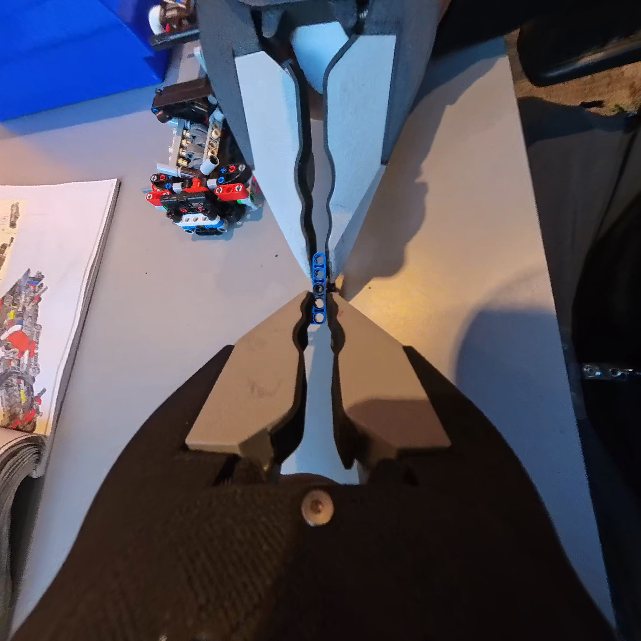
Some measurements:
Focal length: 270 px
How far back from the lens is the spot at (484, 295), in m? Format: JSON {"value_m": 0.162}
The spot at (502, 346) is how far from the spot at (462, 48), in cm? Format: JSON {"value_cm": 21.3}
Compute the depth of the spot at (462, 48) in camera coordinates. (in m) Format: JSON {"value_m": 0.193}
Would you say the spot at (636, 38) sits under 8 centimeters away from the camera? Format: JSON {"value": false}
